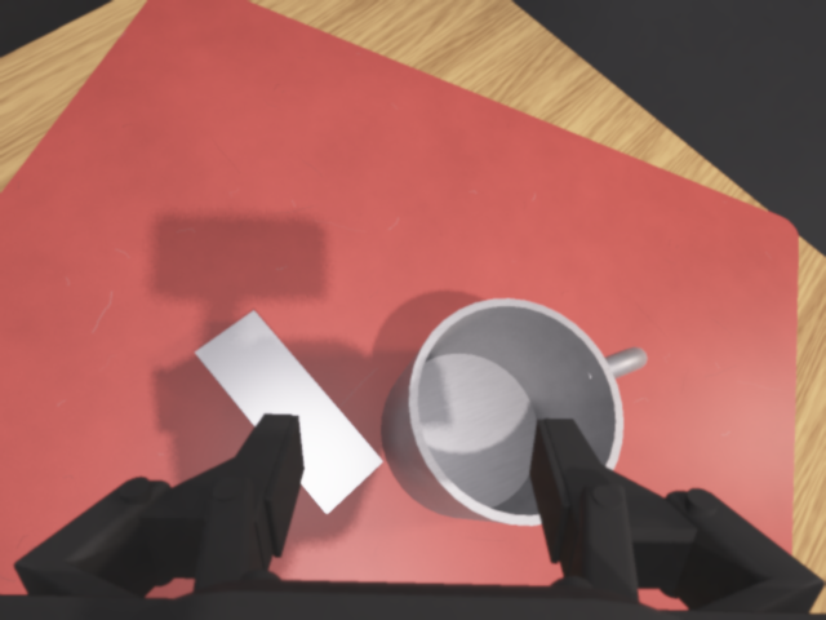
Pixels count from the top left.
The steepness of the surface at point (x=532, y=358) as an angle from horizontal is 90°.
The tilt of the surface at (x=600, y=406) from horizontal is 90°.
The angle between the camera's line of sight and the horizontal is 67°.
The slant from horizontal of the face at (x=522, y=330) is 90°.
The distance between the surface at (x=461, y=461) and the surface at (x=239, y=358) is 0.114 metres.
